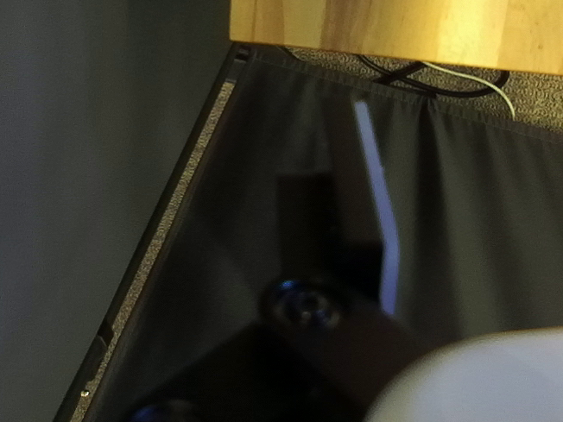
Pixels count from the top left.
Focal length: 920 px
Distance of the point at (2, 229) from camera < 78 cm? Reply YES or NO.
YES
Is the point at (447, 146) less than 200 cm away from where the picture was taken? Reply YES or NO.
YES
What's the camera depth reading for the point at (409, 37), in centimetres?
52.1 cm
Looking at this photo, what's the depth of the point at (327, 407), in centimetres?
9.8 cm
What depth does the camera see the point at (185, 151) at, in centimetres?
91.0 cm
